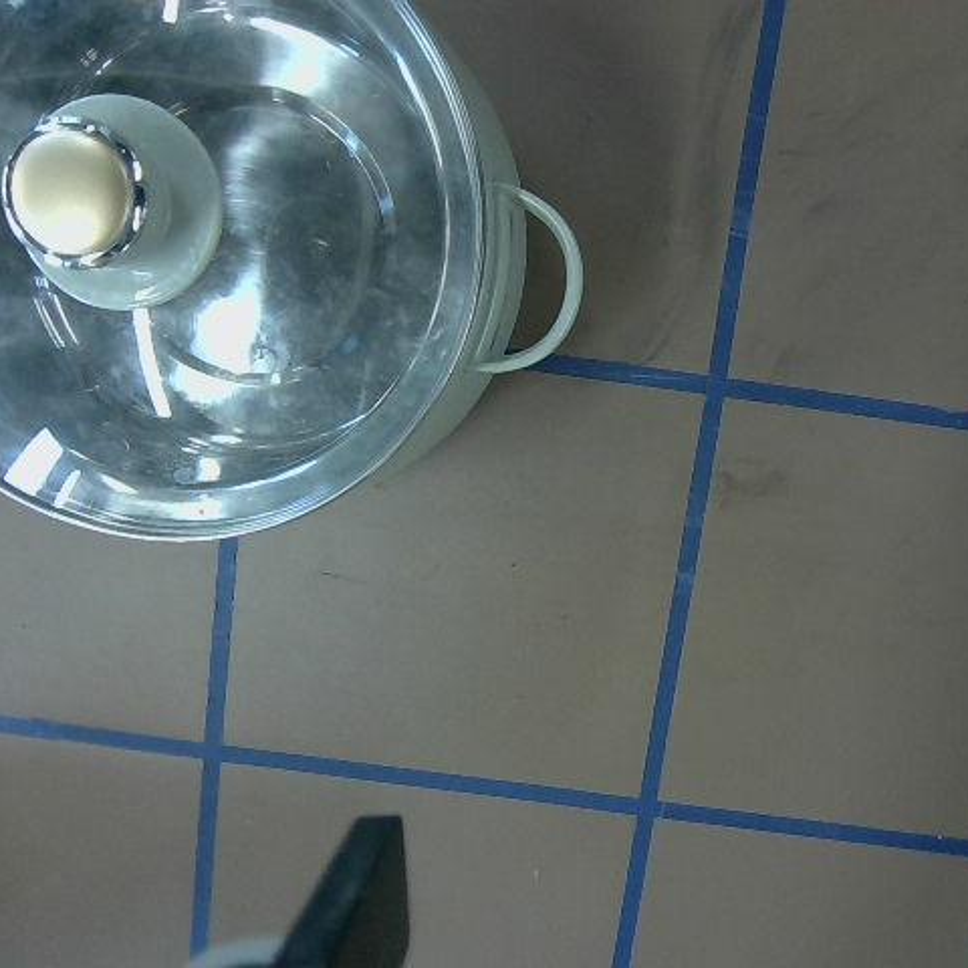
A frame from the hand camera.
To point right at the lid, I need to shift seventeen centimetres left and eight centimetres up.
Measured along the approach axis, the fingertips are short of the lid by twenty-four centimetres.
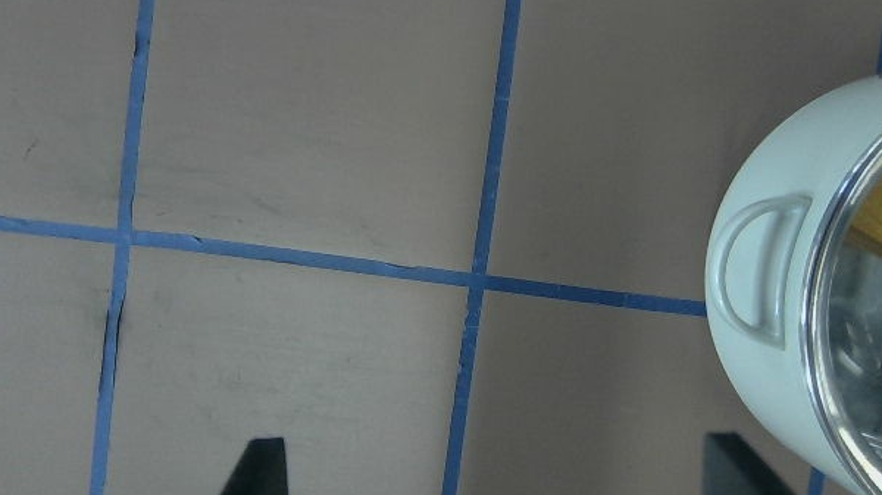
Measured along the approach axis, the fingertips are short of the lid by twenty-four centimetres.
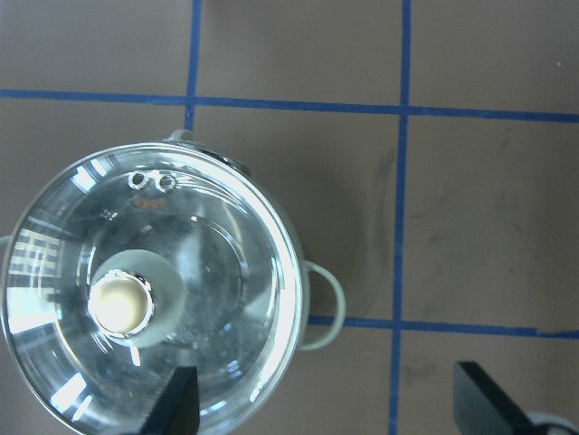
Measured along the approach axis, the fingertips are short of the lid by fourteen centimetres.
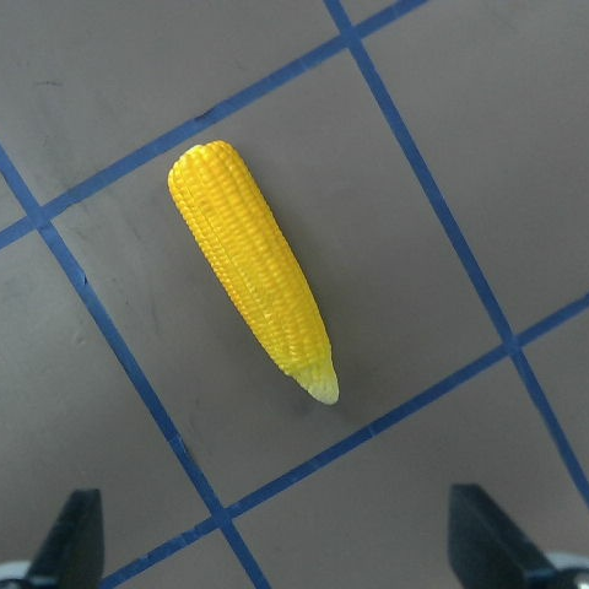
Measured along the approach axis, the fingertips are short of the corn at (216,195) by nineteen centimetres.
